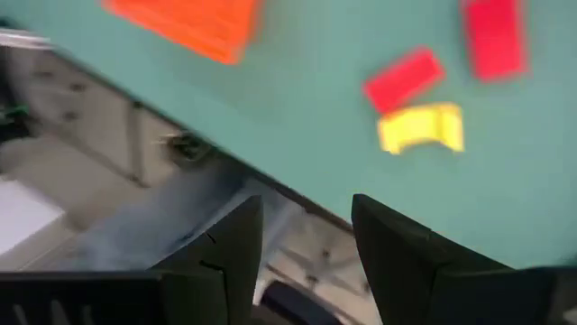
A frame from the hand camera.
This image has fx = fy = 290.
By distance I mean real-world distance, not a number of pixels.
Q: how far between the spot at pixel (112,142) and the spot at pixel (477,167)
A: 2361 mm
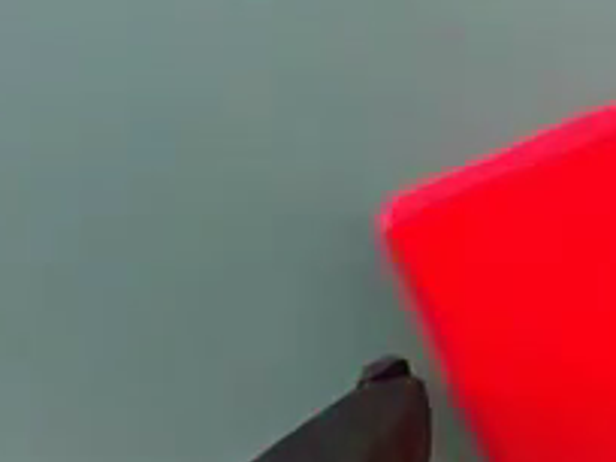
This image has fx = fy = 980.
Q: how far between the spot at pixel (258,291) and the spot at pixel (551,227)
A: 36 mm
